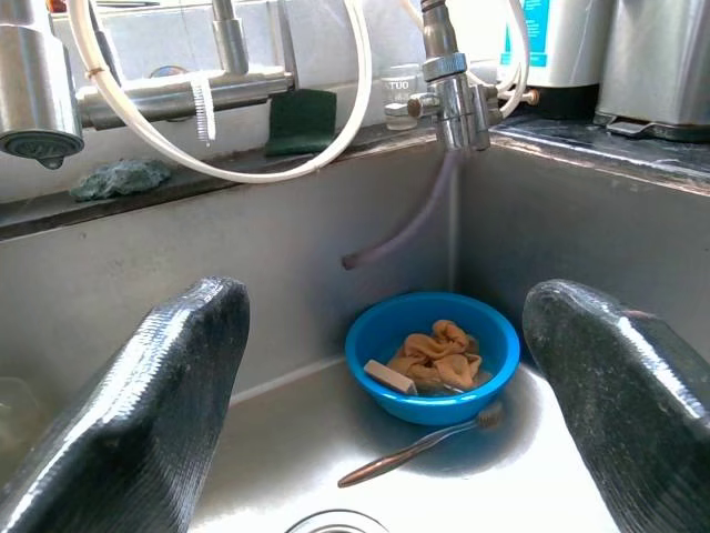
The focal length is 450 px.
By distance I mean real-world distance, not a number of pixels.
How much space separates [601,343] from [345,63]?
41.8 cm

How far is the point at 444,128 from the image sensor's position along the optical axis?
0.260 metres

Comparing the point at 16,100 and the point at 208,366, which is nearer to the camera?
the point at 208,366

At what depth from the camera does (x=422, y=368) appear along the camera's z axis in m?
0.446

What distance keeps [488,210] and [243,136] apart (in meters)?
0.246

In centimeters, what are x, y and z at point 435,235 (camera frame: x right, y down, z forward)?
(8.5, -3.3, 49.3)

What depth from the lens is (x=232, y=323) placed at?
8.9cm

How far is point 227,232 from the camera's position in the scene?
0.385 m

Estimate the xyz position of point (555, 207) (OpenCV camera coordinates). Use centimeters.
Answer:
(16.2, -4.8, 36.3)

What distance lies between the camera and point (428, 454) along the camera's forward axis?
1.283ft

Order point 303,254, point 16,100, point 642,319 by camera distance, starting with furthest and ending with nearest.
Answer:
point 303,254
point 16,100
point 642,319

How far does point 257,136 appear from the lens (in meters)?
0.413

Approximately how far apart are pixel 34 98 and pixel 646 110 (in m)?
0.389

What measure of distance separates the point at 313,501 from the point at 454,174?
336 mm

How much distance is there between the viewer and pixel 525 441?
1.280ft

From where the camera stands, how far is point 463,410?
0.384 metres

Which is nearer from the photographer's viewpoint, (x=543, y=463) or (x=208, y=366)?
(x=208, y=366)

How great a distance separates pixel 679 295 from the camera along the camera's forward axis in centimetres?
29.2

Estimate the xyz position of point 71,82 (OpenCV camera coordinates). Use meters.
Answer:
(-0.095, -0.060, 0.143)

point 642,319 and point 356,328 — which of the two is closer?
point 642,319

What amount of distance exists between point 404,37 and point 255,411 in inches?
15.97

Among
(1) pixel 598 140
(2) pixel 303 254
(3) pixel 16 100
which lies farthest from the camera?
(2) pixel 303 254

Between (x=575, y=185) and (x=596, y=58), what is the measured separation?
13.3 centimetres
